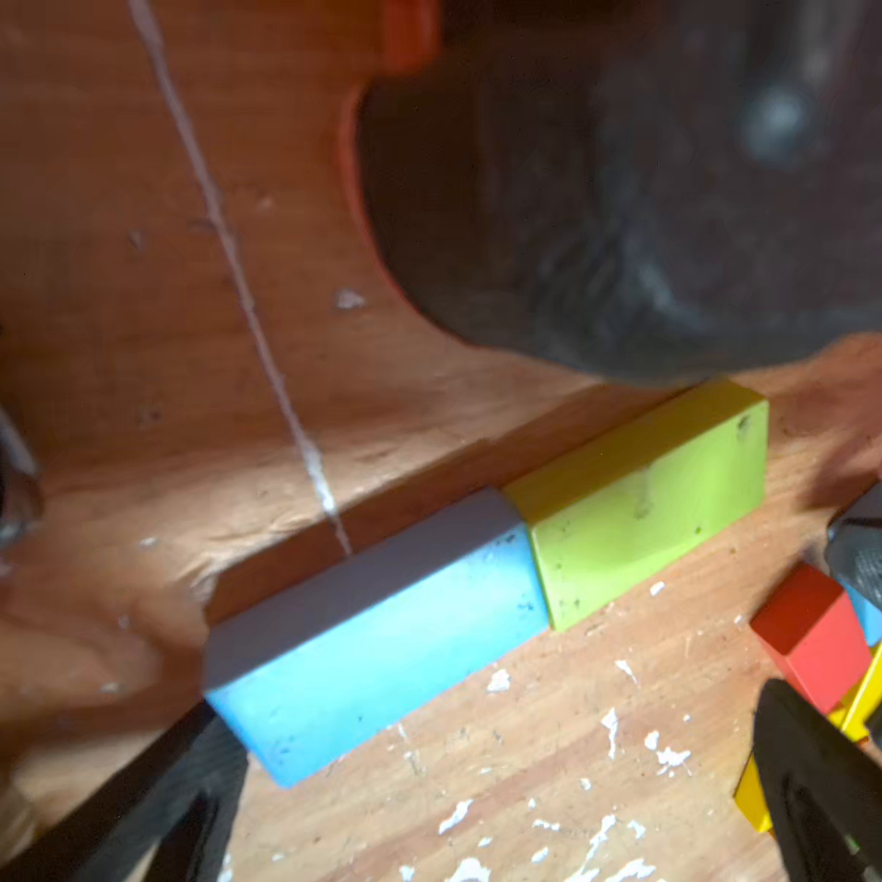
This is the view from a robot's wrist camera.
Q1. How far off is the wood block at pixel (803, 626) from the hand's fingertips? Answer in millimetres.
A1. 120 mm.

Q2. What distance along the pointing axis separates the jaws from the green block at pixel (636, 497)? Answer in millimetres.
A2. 24 mm.

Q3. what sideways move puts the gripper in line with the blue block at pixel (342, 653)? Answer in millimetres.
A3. 27 mm left.

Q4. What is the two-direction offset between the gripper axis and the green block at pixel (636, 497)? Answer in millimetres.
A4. 28 mm right; 29 mm up.

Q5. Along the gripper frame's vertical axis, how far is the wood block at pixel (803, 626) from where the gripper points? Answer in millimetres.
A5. 39 mm down.

